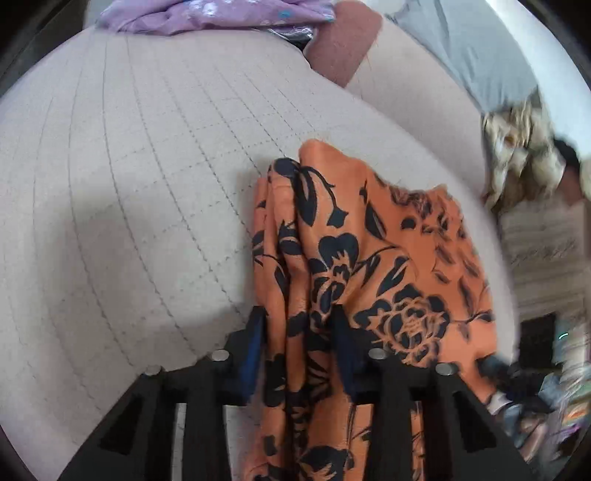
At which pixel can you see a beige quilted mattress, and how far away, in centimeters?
x=129, y=177, 12.4 cm

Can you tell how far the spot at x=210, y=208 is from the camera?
~14.7 cm

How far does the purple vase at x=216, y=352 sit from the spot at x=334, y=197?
not in this picture

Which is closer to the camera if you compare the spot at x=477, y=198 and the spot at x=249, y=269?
the spot at x=249, y=269

